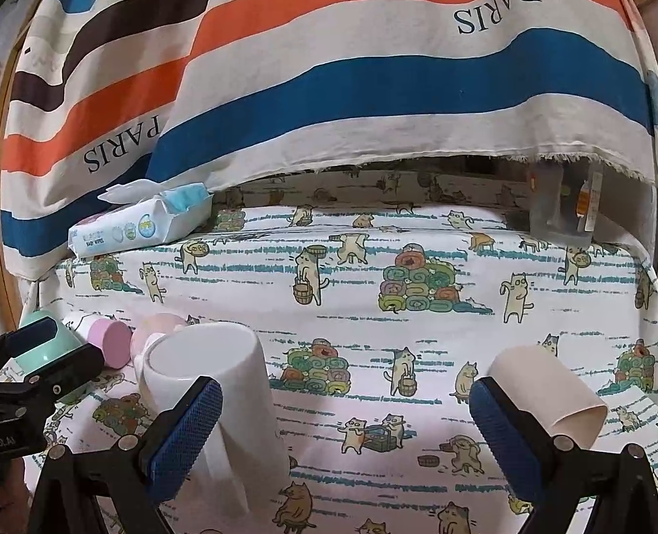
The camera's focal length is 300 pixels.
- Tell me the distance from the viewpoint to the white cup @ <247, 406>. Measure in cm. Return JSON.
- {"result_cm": 14.3}
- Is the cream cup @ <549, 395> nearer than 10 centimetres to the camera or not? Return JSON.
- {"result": false}
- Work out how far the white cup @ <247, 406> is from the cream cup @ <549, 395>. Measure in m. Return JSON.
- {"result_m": 0.198}
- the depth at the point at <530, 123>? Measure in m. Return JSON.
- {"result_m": 0.190}
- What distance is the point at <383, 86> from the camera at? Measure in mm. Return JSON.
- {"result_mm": 248}
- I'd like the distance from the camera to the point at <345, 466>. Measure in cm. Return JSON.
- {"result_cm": 18.7}
